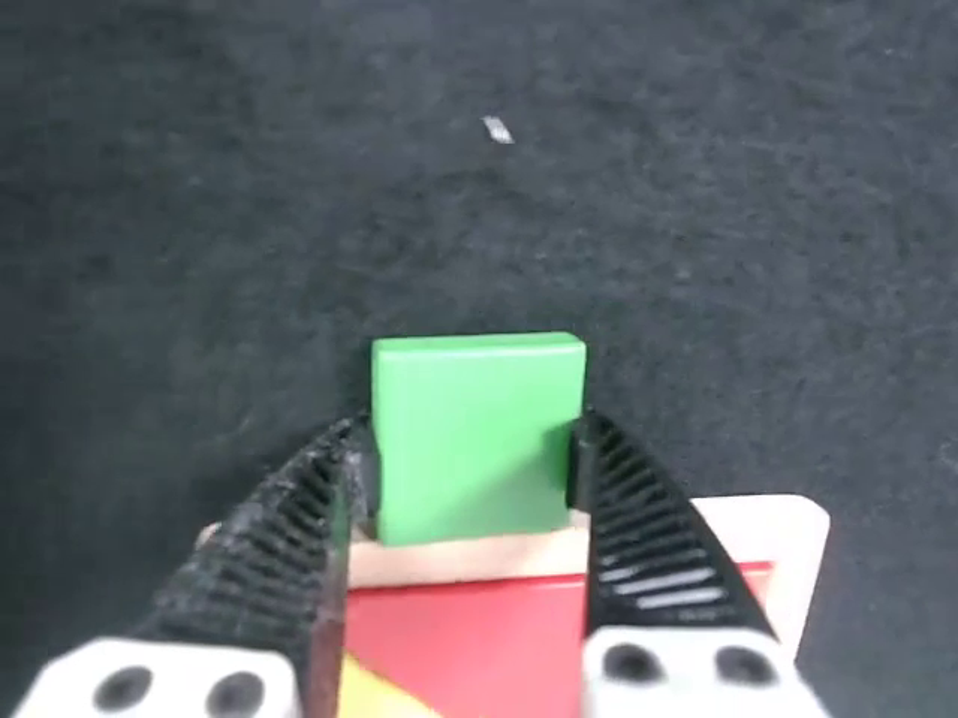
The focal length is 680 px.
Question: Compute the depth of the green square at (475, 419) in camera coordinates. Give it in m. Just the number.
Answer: 0.117

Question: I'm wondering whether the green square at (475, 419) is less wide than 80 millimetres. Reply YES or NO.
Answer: YES

